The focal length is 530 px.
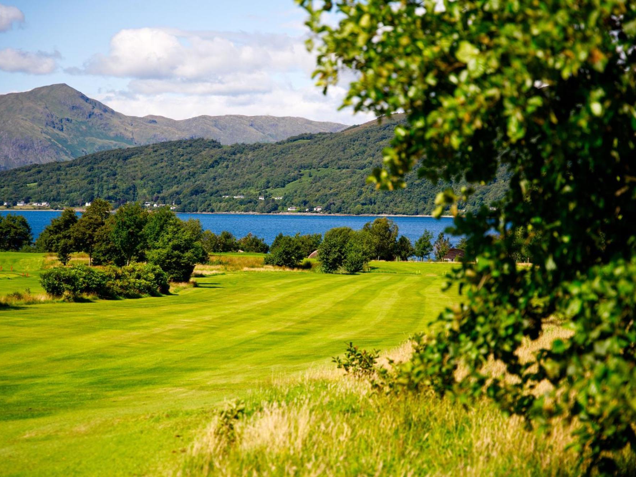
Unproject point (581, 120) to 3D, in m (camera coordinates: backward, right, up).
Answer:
(-3.73, 1.86, 0.83)

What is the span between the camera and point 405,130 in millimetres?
4819

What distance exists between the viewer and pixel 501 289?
4.72 meters

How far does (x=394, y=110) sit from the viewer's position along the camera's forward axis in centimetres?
475

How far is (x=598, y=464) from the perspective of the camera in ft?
17.3

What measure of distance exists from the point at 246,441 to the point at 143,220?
7202 centimetres

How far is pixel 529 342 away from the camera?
14079 mm

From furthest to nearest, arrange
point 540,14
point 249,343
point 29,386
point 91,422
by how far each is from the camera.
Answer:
1. point 249,343
2. point 29,386
3. point 91,422
4. point 540,14

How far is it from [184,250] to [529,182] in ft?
173

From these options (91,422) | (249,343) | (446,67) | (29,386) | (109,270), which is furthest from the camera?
(109,270)

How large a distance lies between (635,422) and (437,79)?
3.77 metres

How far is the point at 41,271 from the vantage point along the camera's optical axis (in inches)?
2010

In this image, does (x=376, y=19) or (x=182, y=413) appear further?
(x=182, y=413)

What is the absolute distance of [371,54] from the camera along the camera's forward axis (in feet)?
15.9

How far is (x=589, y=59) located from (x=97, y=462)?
26.9 feet

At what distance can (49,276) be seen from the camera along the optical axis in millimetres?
37537

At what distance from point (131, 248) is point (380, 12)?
6256 cm

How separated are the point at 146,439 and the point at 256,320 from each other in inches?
955

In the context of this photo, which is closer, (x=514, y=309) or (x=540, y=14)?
(x=540, y=14)

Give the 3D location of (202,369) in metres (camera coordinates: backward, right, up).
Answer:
(-19.11, -4.14, -4.70)

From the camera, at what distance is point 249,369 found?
60.3 feet

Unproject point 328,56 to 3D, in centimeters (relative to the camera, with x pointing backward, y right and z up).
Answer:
(-531, 11, 182)
